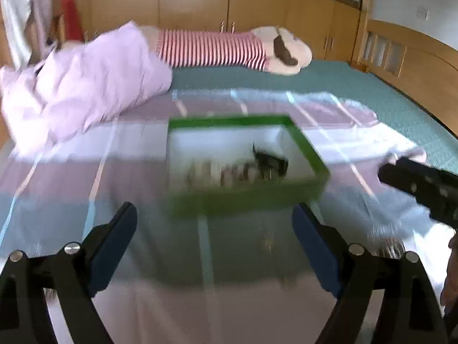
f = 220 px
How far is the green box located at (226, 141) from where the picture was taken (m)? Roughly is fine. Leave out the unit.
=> 0.50
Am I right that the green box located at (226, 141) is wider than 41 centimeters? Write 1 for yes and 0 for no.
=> 0
